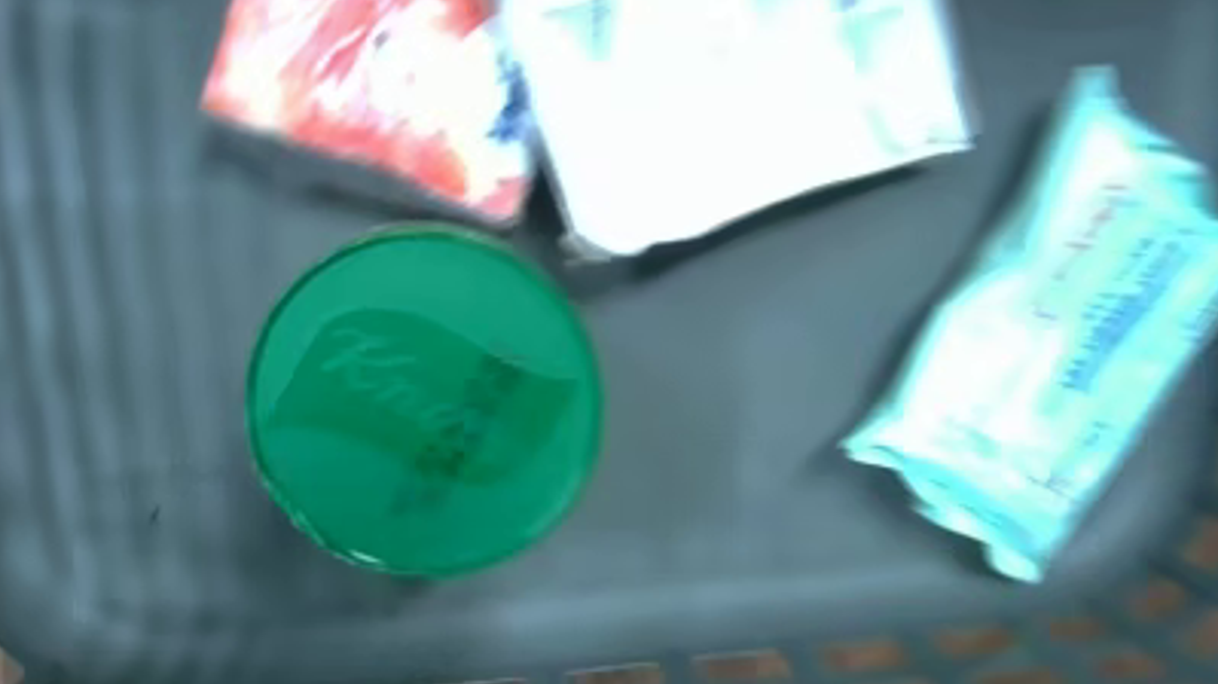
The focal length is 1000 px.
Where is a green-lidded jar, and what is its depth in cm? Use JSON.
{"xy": [425, 367], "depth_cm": 18.2}
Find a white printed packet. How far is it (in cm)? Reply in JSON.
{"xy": [1109, 276], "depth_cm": 26.8}
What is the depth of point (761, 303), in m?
0.279
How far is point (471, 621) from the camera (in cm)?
27.8
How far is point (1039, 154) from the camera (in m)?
0.287
